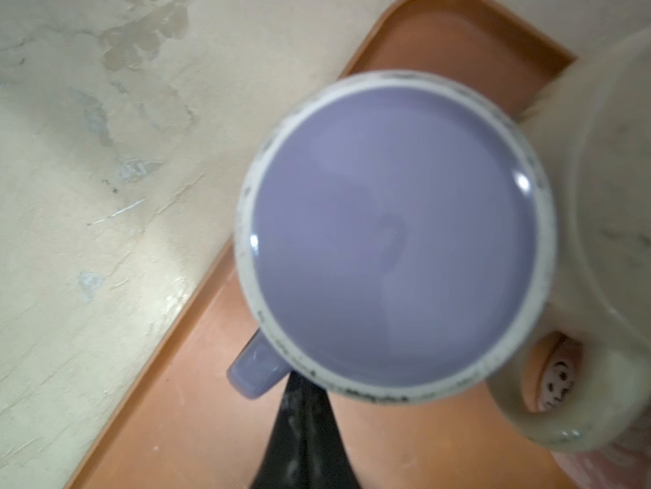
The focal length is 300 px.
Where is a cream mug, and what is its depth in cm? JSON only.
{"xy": [625, 127], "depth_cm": 7.1}
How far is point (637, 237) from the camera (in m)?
0.07
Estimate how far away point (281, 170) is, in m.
0.07
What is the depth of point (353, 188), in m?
0.07
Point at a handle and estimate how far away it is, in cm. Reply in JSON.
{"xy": [616, 384], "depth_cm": 8.3}
